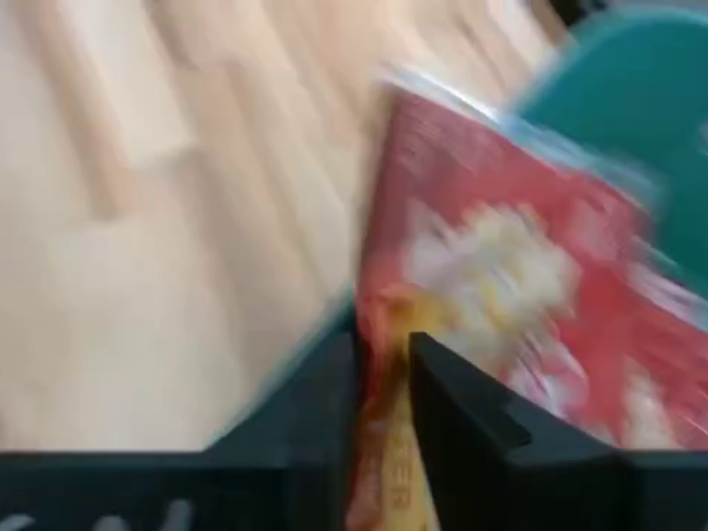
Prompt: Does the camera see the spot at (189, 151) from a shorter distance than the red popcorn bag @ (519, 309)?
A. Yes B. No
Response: B.

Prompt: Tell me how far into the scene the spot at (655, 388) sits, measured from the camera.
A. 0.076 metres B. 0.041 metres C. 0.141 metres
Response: C.

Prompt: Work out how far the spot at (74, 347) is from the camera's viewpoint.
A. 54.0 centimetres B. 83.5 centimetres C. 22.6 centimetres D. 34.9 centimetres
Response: C.

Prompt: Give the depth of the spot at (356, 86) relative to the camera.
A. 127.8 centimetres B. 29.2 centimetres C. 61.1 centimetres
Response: B.

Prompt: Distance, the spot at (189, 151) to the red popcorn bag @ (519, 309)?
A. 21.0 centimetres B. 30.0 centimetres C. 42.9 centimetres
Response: A.

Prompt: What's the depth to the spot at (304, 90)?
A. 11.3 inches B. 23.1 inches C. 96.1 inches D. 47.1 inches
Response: A.

